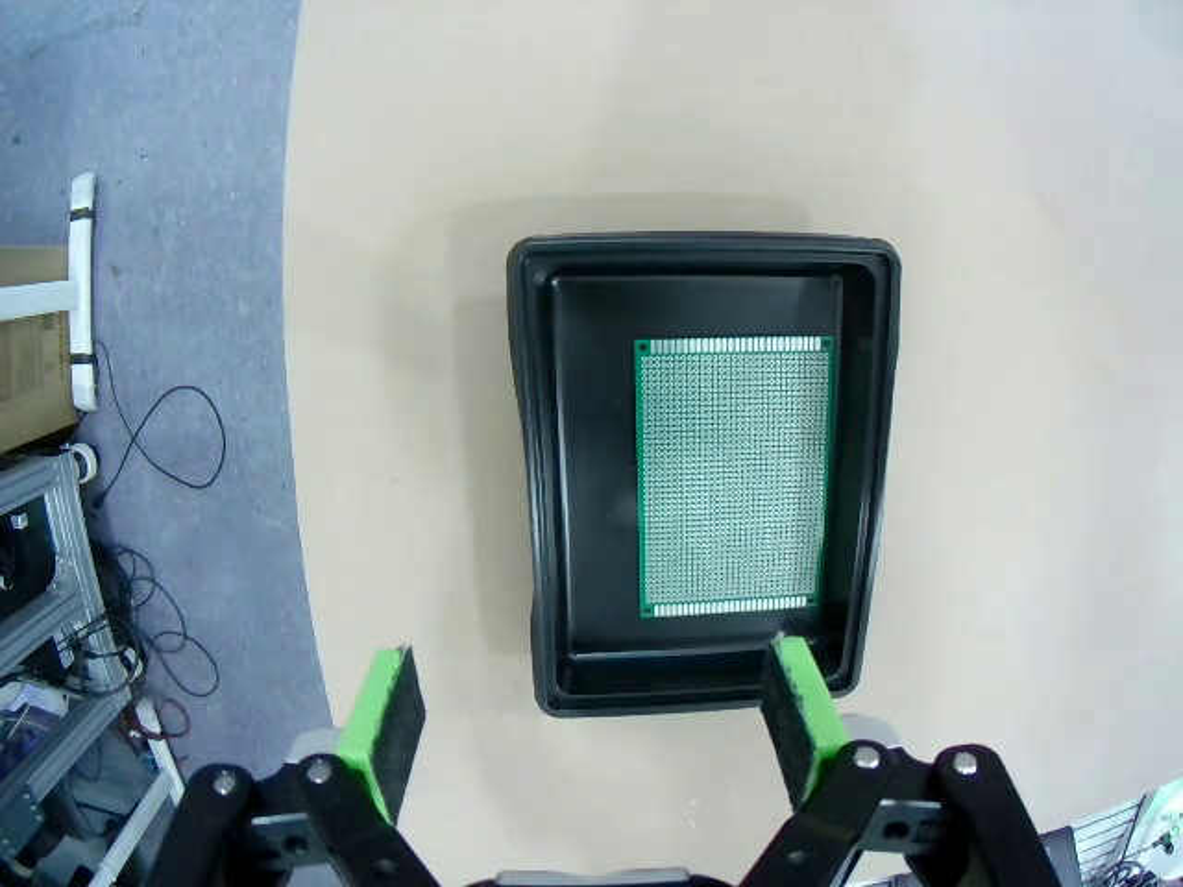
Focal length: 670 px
width of the BCB at pixel x=732, y=479:
7.9 cm.
est. distance the tray at pixel x=535, y=462 to the BCB at pixel x=732, y=479:
8.4 cm.
